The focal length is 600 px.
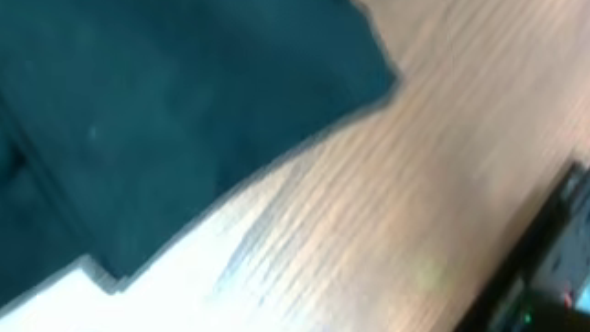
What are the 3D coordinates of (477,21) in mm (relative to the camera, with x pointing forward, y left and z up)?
(398, -115, 93)

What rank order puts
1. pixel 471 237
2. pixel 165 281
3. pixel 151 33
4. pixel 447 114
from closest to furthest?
pixel 151 33
pixel 165 281
pixel 447 114
pixel 471 237

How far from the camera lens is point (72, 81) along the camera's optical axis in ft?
0.719

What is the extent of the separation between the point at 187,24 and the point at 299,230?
0.134m

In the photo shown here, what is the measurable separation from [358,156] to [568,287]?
24.9cm

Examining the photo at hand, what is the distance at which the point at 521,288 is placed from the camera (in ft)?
1.468

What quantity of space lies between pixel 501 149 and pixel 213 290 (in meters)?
0.248

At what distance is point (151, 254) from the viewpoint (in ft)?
0.825

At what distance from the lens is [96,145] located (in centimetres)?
23.0

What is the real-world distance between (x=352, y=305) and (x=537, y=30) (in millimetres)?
239

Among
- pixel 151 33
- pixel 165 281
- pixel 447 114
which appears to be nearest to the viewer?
pixel 151 33

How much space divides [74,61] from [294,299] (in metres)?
0.185

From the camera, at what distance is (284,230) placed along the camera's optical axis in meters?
0.323

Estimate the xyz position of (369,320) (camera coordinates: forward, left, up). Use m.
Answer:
(0.383, -0.045, -0.096)

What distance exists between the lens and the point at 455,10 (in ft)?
1.255

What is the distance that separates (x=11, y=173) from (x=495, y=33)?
0.325 m

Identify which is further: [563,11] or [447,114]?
[563,11]

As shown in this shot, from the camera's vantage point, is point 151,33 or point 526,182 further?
point 526,182

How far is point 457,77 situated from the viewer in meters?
0.397

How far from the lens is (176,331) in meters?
0.288

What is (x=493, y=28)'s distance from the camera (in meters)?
0.412

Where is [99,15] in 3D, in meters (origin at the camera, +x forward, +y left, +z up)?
(0.225, 0.077, 0.059)

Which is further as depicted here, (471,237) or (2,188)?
(471,237)
